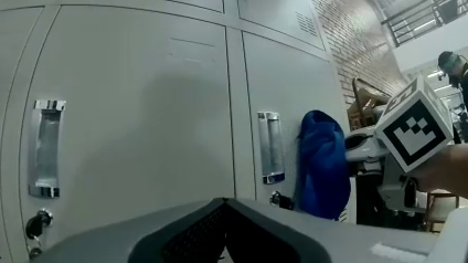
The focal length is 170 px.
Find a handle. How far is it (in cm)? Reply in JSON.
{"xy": [268, 148], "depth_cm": 24.1}
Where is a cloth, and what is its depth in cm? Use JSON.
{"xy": [322, 166], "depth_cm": 20.7}
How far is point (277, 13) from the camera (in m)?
0.337
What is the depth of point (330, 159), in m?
0.205
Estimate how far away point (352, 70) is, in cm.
184.2
